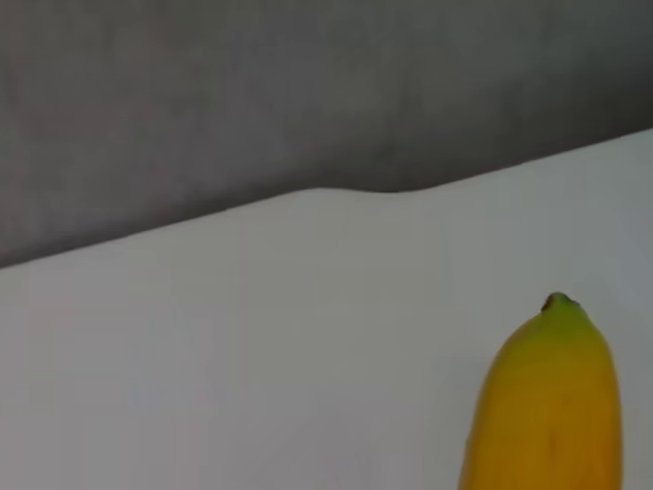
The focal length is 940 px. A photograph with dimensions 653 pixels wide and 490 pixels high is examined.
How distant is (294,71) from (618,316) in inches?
6.84

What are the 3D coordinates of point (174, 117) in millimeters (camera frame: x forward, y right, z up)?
(425, -68, 57)

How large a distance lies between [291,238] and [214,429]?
104mm

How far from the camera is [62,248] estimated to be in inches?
18.10

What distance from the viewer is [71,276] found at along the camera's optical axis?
0.442m

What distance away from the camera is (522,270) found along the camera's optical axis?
40.5 centimetres

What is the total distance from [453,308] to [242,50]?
14.4 cm

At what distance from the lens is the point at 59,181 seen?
43.6 cm

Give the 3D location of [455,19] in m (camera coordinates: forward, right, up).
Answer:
(0.418, 0.056, 0.099)

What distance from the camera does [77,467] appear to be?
37.1 centimetres

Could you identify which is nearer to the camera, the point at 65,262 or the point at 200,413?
the point at 200,413

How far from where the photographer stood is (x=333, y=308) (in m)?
0.406

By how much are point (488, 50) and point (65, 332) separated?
0.751ft

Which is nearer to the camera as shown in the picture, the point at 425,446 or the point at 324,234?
the point at 425,446

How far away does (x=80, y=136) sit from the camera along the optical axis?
423 mm

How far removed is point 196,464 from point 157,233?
13.0cm

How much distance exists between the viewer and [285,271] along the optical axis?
1.393 ft

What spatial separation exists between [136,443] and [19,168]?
0.142 m

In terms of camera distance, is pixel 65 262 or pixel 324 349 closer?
pixel 324 349

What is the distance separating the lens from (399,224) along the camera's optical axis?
43.4cm

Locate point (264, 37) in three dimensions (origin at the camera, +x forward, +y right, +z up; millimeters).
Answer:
(408, -27, 89)
